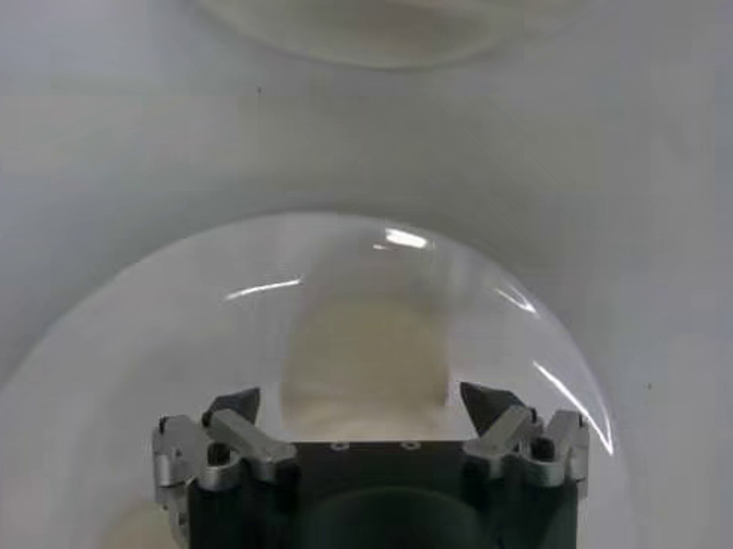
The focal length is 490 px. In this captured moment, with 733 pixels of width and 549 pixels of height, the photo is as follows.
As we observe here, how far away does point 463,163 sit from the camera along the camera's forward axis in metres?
0.262

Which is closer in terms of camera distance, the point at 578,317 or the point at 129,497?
the point at 129,497

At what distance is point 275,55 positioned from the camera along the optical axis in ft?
0.802

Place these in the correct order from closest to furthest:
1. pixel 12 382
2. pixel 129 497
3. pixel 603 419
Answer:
pixel 12 382
pixel 129 497
pixel 603 419

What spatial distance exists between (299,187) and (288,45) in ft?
0.233

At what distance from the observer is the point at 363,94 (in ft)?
0.829

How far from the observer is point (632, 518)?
26.6 cm

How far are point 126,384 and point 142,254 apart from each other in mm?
61

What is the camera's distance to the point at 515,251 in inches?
10.51

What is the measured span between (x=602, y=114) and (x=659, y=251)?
0.083 m

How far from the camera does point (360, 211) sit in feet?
0.822

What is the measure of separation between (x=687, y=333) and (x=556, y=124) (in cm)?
14.1

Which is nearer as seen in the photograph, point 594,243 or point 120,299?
point 120,299

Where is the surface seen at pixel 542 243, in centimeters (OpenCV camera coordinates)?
(9.5, -1.6, 27.0)

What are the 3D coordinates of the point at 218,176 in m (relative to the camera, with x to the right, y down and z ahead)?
(-0.072, -0.048, 0.237)

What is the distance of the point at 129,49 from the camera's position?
9.07 inches

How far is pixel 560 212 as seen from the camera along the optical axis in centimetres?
27.3

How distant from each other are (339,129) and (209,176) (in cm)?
6.9

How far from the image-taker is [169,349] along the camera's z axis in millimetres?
217

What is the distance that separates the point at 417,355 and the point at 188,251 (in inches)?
4.68

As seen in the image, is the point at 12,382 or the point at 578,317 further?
the point at 578,317

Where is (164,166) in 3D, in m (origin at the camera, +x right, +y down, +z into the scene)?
(-0.097, -0.052, 0.232)

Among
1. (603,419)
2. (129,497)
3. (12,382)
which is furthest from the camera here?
(603,419)
